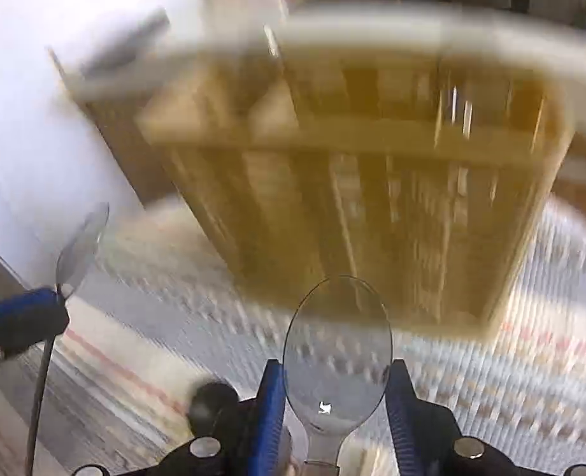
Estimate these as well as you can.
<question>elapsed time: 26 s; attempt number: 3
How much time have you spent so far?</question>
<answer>26 seconds</answer>
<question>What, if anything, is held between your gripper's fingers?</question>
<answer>A clear, rounded object with a narrow neck, like the bowl of a transparent spoon, is between the fingers.</answer>
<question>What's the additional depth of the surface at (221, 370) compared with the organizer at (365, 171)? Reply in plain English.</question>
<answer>Measured from the camera, the surface at (221, 370) sits behind the organizer at (365, 171) by 4.3 inches.</answer>
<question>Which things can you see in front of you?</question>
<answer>I can see a yellowish-brown box-like container, a woven striped mat, a clear spoon-like object and parts of grippers.</answer>
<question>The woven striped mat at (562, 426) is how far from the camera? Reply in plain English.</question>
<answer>From the look of it, the woven striped mat at (562, 426) is 6.4 inches from the camera.</answer>
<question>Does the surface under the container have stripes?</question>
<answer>Yes, the woven surface under it is striped.</answer>
